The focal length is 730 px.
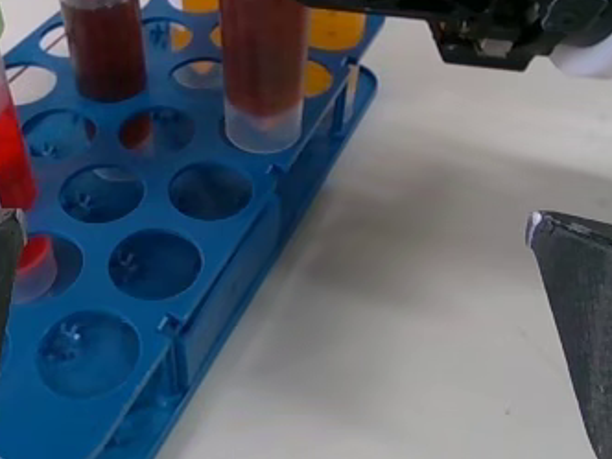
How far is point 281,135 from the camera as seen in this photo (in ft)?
0.826

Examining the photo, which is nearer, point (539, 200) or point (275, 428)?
point (275, 428)

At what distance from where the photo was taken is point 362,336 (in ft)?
0.852

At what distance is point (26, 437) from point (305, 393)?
9.4 centimetres

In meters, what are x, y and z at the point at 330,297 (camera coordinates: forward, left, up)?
(0.270, -0.008, -0.024)

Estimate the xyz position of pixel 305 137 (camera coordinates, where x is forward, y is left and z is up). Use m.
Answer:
(0.259, 0.001, 0.033)

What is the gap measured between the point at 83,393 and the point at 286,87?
114mm

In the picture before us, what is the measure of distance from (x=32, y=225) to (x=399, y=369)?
0.128 m

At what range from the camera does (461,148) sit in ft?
1.081

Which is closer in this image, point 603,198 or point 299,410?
point 299,410

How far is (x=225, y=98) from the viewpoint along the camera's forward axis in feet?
0.809

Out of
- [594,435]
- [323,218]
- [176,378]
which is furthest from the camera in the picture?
[323,218]

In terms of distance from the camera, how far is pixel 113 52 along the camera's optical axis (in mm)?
254

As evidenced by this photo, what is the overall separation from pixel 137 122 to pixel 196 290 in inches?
3.37

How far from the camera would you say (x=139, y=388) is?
190 millimetres

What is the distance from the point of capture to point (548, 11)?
176 millimetres

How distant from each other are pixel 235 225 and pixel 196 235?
0.042 feet

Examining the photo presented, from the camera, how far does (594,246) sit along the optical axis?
9.0 cm

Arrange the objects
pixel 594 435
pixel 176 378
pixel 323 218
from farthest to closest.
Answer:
pixel 323 218 → pixel 176 378 → pixel 594 435

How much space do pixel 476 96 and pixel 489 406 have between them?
0.534 ft

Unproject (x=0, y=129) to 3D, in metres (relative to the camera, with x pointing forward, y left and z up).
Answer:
(0.204, 0.089, 0.029)

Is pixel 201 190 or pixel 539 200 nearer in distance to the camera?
pixel 201 190

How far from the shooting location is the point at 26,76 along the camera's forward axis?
311mm
